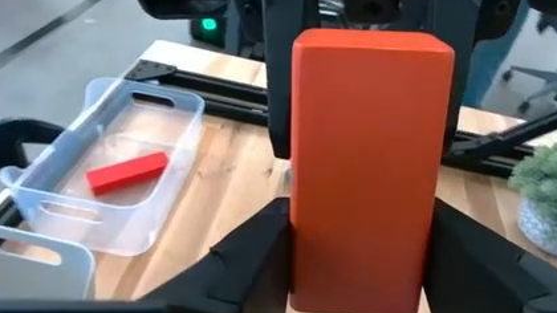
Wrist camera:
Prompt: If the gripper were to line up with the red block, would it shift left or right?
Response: left

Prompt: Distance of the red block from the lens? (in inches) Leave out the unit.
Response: 19.7

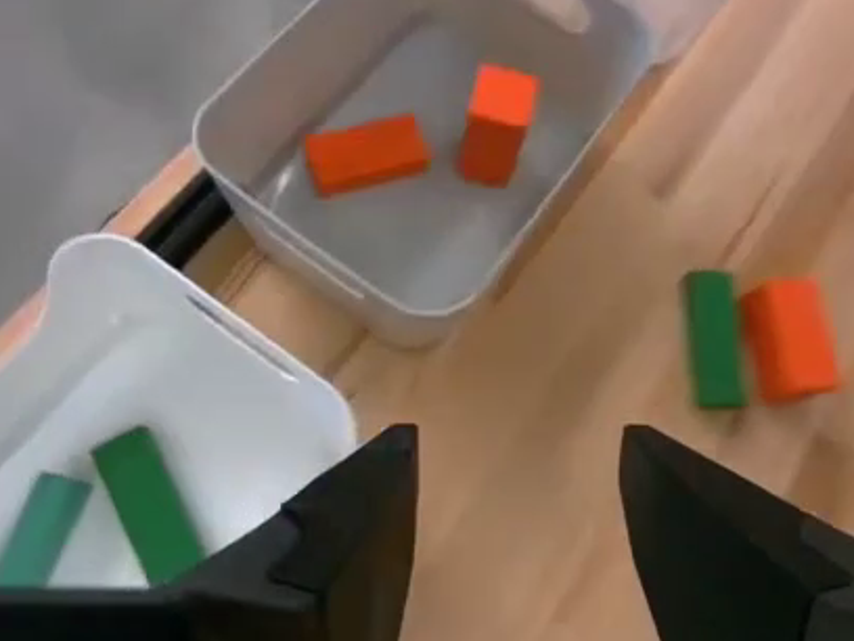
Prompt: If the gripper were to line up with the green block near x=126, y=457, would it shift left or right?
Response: left

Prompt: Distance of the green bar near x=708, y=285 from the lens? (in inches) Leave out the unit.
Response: 14.3

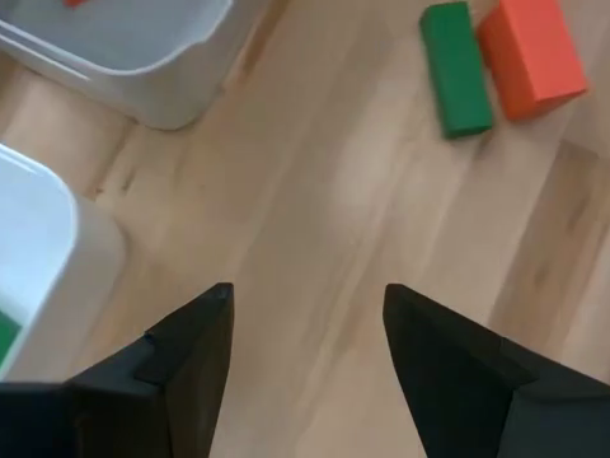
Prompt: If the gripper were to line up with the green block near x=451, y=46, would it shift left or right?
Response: right

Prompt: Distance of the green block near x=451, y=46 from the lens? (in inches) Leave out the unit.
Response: 8.9

